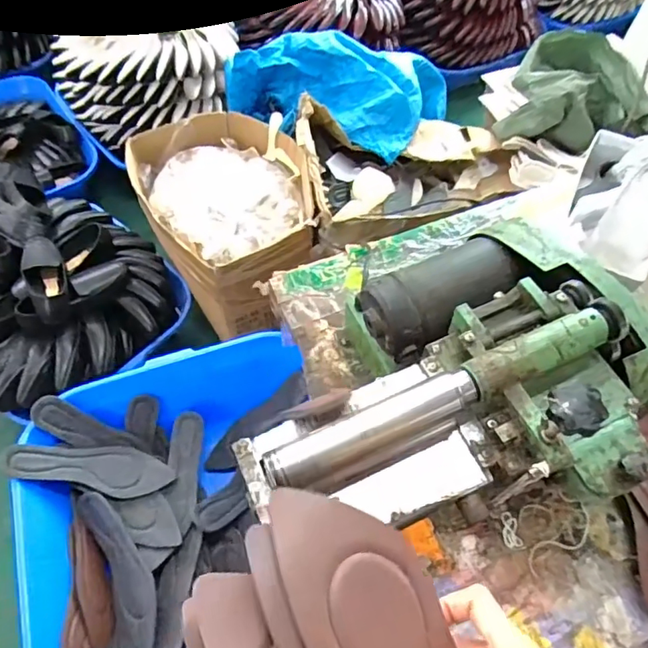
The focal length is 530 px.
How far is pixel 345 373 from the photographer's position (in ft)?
2.392

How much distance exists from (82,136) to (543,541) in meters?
1.642

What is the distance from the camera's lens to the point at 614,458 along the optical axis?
0.440m

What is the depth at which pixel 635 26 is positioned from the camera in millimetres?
1166

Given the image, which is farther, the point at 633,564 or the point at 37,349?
the point at 37,349

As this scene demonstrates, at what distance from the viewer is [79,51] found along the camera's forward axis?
142.0 centimetres

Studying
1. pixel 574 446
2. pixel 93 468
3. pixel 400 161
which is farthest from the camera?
pixel 400 161

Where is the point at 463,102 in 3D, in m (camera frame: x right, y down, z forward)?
(0.523, -0.832, 2.003)

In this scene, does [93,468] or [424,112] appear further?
[424,112]

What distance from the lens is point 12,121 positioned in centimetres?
157.1

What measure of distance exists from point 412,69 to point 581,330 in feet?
4.126

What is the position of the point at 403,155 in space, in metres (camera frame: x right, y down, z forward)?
(0.214, -0.454, 1.438)

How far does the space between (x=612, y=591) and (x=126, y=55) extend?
1560 millimetres

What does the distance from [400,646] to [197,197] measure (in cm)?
115.6

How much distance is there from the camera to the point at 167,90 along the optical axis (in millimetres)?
1494

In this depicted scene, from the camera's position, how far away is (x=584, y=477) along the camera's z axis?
1.429ft

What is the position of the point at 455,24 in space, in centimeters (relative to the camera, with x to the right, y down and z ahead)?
(43.4, -98.8, 176.1)

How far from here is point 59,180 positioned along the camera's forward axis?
5.218ft

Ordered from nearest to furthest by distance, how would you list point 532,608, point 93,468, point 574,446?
point 574,446, point 532,608, point 93,468

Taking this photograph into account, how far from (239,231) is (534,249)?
31.59 inches

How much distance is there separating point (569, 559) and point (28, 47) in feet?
6.728

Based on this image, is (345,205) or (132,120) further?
(132,120)

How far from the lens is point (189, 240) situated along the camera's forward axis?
121.0 cm
